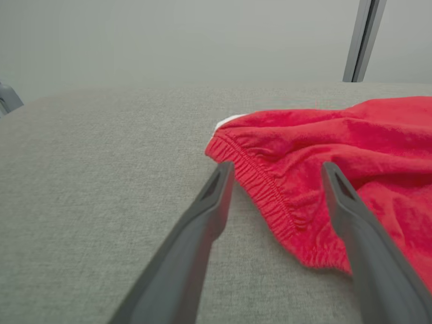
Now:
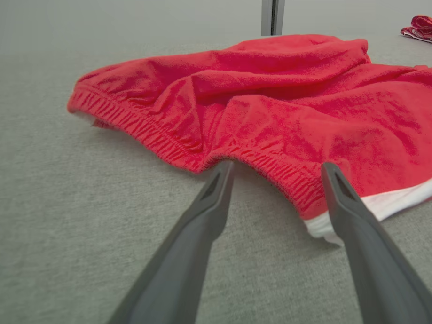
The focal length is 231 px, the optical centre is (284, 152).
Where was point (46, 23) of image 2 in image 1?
[154, 55]
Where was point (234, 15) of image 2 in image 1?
[320, 54]
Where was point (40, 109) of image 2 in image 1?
[178, 172]
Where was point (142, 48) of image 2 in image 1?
[256, 101]
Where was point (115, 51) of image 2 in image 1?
[232, 102]
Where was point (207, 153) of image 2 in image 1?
hidden
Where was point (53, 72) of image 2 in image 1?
[181, 124]
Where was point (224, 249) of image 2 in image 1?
out of view
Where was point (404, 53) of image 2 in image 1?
out of view
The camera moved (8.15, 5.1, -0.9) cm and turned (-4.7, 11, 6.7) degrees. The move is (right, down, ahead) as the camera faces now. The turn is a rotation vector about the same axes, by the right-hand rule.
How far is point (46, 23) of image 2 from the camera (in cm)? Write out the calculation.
In image 1: (154, 55)
Lens distortion: too large to triangulate
Estimated depth ≈ 51.5 cm
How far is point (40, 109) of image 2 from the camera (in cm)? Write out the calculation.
In image 1: (178, 172)
Lens distortion: too large to triangulate
Estimated depth ≈ 18.7 cm
